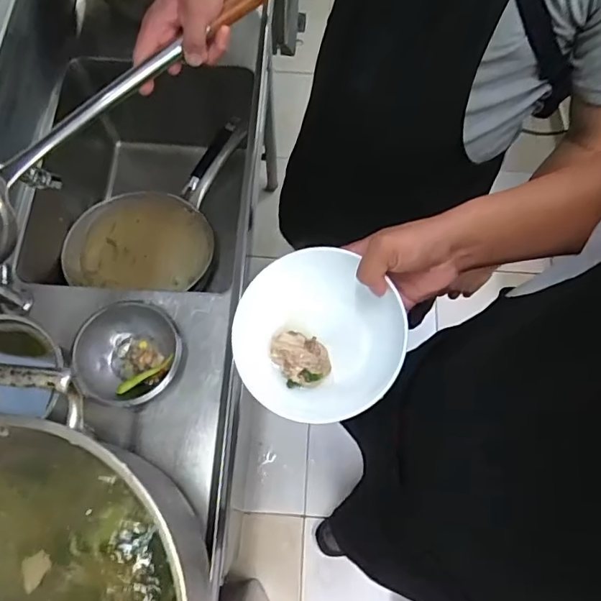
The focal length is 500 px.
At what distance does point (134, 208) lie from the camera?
41.20 inches

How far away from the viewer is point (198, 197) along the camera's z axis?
1.101m

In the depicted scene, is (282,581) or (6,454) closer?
(6,454)

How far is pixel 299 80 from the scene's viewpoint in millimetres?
2108

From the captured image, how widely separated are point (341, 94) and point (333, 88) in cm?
1.5

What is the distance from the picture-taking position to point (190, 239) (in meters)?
1.042

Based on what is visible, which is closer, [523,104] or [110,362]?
[523,104]

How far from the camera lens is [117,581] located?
1.877 ft

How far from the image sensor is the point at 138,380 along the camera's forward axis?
738mm

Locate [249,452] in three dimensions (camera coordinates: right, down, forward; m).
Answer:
(-0.157, 0.465, 1.539)

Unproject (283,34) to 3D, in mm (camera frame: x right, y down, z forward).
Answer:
(-47, -738, 1392)

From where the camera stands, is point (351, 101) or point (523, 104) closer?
point (523, 104)

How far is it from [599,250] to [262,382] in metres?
0.317

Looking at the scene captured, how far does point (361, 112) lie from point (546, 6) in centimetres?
34.0

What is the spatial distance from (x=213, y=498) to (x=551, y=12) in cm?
73.8

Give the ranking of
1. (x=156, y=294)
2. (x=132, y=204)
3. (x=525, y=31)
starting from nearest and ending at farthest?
(x=525, y=31) → (x=156, y=294) → (x=132, y=204)

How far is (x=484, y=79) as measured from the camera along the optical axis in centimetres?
60.7

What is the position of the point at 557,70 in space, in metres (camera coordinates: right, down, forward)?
(0.317, -0.285, 0.621)

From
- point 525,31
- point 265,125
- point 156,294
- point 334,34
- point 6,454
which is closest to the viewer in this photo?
point 525,31

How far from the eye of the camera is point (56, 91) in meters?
0.942

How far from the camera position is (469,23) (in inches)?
25.58

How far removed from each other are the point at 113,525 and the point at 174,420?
175 millimetres

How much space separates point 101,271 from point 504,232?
0.801 m
